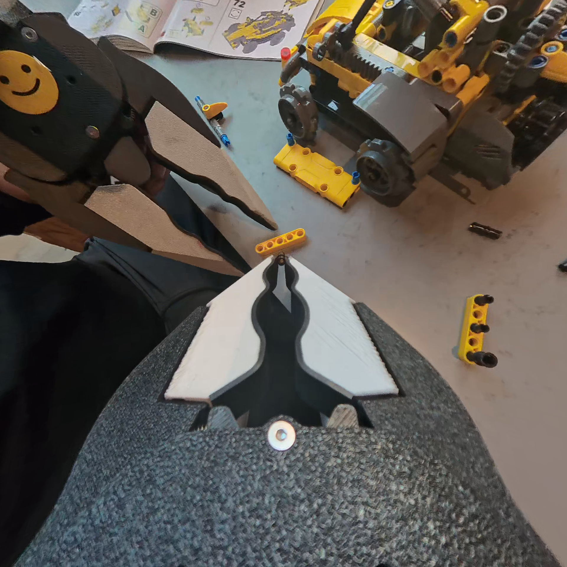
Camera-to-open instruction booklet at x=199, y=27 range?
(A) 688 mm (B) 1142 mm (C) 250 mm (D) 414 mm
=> C
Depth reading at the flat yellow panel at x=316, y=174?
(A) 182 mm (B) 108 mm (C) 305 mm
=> A
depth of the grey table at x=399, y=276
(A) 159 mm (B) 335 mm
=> A
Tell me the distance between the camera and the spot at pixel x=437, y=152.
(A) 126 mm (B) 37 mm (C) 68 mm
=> A
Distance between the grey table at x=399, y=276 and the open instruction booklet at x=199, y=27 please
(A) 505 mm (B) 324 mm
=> B
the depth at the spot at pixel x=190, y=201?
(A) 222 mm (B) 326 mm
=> A
